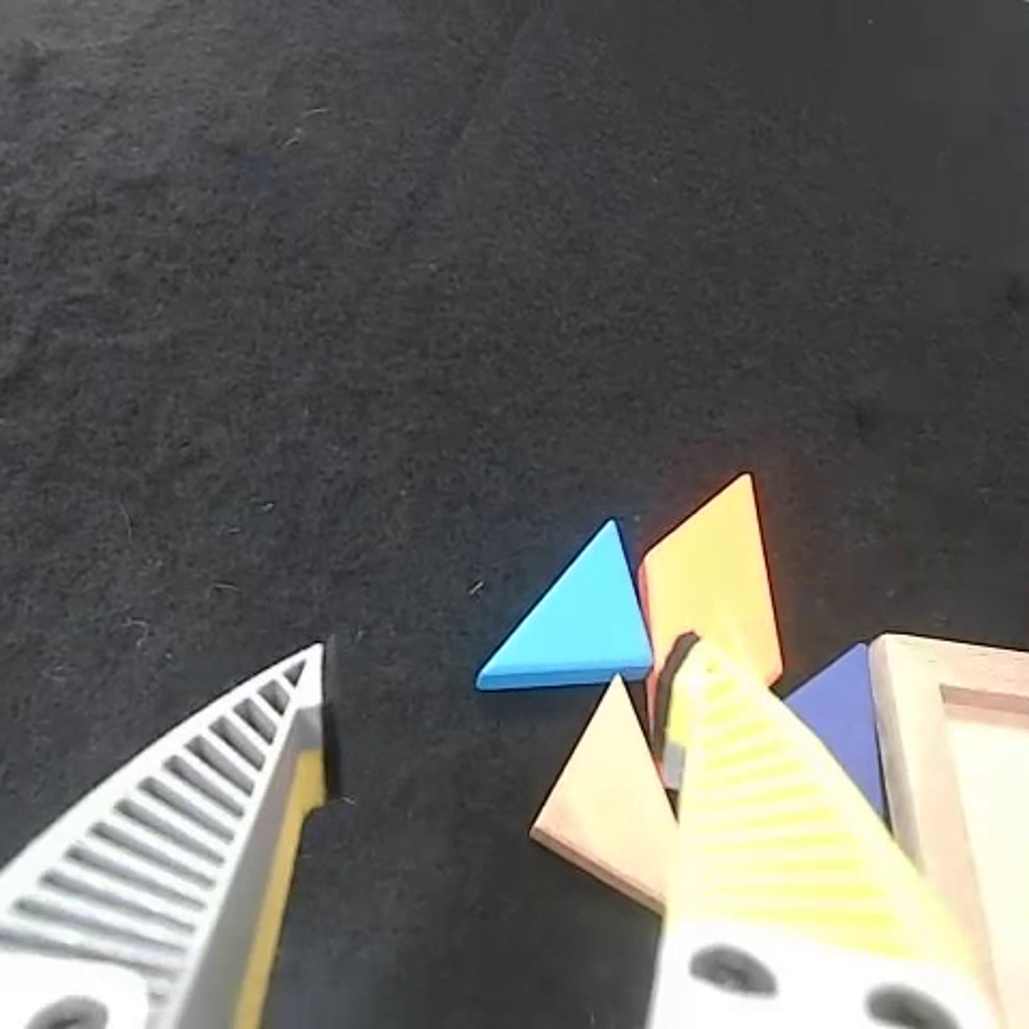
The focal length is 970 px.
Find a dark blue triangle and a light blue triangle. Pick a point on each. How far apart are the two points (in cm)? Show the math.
Dark blue triangle: pixel (839, 721), depth ≈ 18.5 cm
Light blue triangle: pixel (573, 627), depth ≈ 18.9 cm
Gap across the image ≈ 5.2 cm
Depth gap = 18.9 - 18.5 = 0.4 cm
Straight-line distance = sqrt(gap across the image^2 + depth gap^2) = sqrt(5.2^2 + 0.4^2) = 5.2 cm
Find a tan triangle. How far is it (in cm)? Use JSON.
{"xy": [612, 794], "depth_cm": 17.4}
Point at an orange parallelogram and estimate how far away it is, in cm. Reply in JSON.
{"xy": [719, 579], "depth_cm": 19.7}
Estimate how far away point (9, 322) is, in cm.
22.9
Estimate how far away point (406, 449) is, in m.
0.220
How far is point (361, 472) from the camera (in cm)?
21.5
